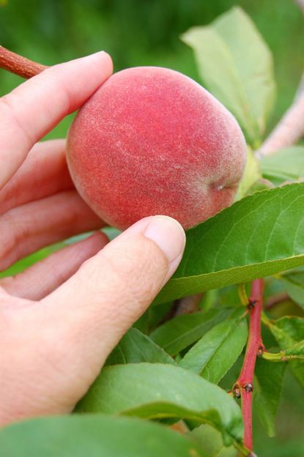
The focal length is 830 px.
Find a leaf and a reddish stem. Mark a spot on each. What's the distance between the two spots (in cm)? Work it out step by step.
Leaf: pixel (163, 397), depth ≈ 25.5 cm
Reddish stem: pixel (250, 359), depth ≈ 30.0 cm
Offset across the image ≈ 3.2 cm
Depth offset = 30.0 − 25.5 = 4.5 cm
Straight-line distance = √(offset across the image² + depth offset²) = √(3.2² + 4.5²) = 5.5 cm
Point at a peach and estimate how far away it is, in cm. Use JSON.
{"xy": [155, 149], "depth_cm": 29.9}
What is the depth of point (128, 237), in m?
0.28
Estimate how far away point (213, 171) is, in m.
0.31
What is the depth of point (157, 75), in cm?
31.7
